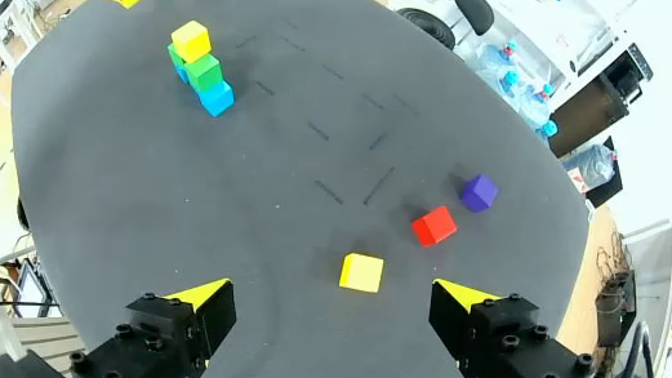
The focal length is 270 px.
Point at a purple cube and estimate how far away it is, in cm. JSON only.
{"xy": [476, 194], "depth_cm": 28.4}
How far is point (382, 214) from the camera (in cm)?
28.6
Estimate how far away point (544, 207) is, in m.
0.345
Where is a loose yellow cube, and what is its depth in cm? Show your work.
Pixel: (360, 270)
Edges: (358, 291), (364, 255)
Size in the image = √((364 − 358)² + (291 − 255)²) = 36 px
Physical size ≈ 3.2 cm
Distance from the camera = focal length × physical size ÷ size in the image = 270 × 3.2 ÷ 36 = 24.0 cm
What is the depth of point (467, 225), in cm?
30.3
